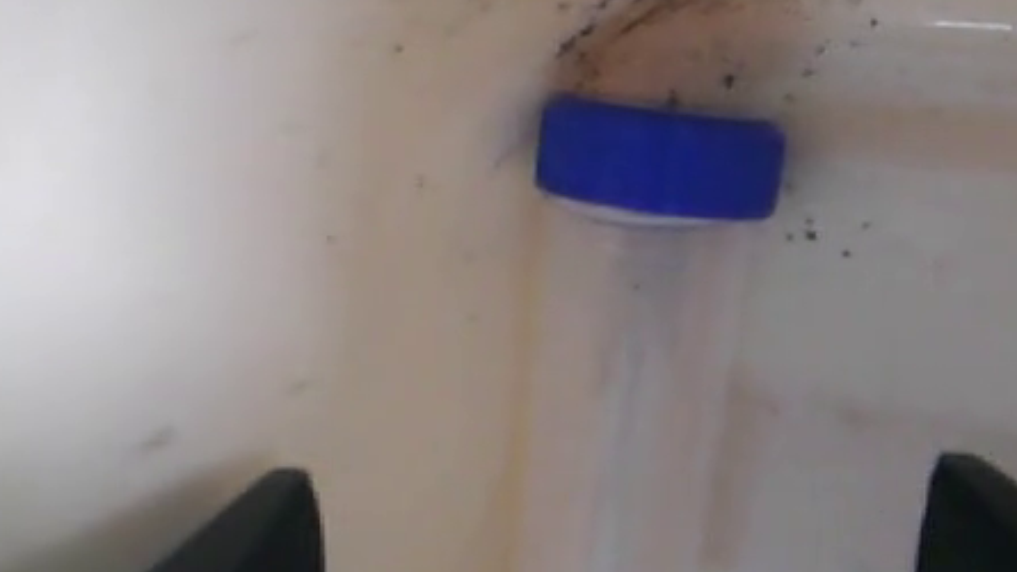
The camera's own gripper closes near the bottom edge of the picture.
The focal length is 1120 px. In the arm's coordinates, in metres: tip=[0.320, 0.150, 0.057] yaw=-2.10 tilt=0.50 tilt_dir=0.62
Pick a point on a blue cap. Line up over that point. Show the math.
Blue cap: at (659, 159)
Spot straight below the gripper: (789, 398)
Error right in the image ≈ -0.009 m
Error up in the image ≈ 0.039 m
Image right, in the arm's axes = (cos(yaw), sin(yaw)) = (cos(-2.10), sin(-2.10)) = (-0.505, -0.863)
Image up, in the arm's axes = (-sin(yaw), cos(yaw)) = (0.863, -0.505)
Move = error right × image right + error up × image up = -0.009 × (-0.505, -0.863) + 0.039 × (0.863, -0.505) = (0.038, -0.012) m
Goal = tip + move = (0.320, 0.150) + (0.038, -0.012) = (0.358, 0.138) m
Length of the move = √(0.038² + (-0.012)²) = 0.040 m
Lined up before moving (within 0.02 m)? 0.040 ≥ 0.02, so no
